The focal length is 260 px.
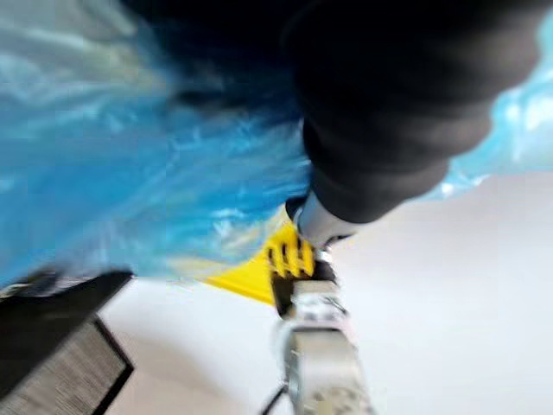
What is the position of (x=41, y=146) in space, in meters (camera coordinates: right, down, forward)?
(-0.071, -0.019, 0.075)

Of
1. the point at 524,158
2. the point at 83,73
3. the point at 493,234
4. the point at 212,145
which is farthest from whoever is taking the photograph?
the point at 493,234

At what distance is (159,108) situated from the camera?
8.0 cm

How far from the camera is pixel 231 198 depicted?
0.12m

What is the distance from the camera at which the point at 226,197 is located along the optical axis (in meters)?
0.12

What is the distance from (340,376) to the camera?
0.20 meters

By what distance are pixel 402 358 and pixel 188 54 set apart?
0.60 m

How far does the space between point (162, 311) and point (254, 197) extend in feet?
2.03

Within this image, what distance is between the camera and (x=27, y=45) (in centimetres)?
6.1

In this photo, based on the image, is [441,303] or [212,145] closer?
[212,145]

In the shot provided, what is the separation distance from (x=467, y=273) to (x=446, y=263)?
3.3cm

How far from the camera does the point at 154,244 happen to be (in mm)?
142

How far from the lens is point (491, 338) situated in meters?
0.42

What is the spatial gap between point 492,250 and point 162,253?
377 millimetres

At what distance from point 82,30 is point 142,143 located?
3.2 centimetres

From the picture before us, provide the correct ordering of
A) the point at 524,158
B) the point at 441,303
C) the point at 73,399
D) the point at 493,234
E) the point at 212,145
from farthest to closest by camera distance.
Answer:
the point at 73,399 > the point at 441,303 > the point at 493,234 > the point at 524,158 > the point at 212,145

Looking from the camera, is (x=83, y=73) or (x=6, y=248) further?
(x=6, y=248)

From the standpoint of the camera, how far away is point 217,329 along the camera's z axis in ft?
2.00

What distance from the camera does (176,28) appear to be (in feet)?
0.21

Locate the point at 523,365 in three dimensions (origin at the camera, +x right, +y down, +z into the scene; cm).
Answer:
(40.3, 25.9, 44.6)

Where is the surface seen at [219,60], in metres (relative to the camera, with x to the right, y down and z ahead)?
(-0.018, -0.043, 0.073)

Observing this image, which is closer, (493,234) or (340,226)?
(340,226)

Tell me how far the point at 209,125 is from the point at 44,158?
4.9 cm
